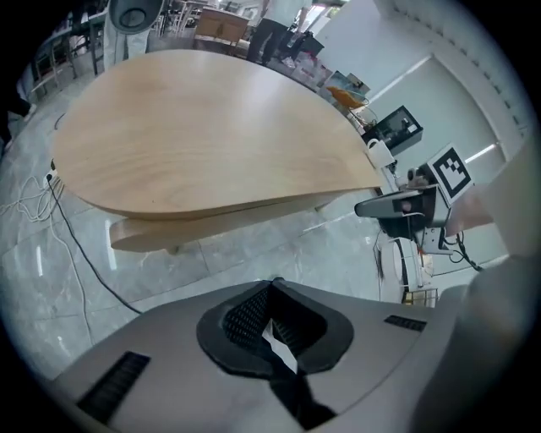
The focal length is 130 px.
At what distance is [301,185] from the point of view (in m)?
0.16

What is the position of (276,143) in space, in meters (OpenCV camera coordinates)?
(0.009, -0.103, 0.171)

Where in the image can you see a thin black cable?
(77,246)

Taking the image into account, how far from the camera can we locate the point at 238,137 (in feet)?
0.47

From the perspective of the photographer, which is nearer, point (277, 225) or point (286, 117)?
point (286, 117)

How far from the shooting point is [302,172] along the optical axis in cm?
17.5

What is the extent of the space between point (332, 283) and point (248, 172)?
95.1 cm

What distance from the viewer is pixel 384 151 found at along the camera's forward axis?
388mm

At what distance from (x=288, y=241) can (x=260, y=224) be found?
19.2cm

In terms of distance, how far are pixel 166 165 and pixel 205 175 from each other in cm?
3.9

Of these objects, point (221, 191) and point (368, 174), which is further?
point (368, 174)

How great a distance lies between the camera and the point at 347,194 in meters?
1.31

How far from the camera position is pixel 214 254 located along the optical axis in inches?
20.31

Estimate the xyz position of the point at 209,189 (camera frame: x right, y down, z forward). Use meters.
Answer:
(-0.054, -0.022, 0.106)

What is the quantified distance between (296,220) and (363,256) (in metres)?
0.92

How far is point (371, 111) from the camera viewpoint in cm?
180.5

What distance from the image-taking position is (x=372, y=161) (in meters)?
0.45

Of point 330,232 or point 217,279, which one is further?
point 330,232

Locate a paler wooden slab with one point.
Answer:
(195, 227)
